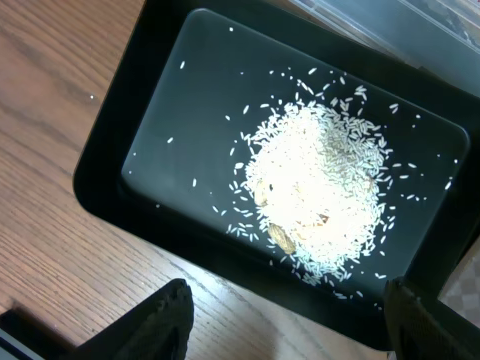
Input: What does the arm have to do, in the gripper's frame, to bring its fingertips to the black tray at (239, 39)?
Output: Left 3.6 centimeters; up 6.0 centimeters; forward 21.0 centimeters.
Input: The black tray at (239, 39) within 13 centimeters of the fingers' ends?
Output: No.
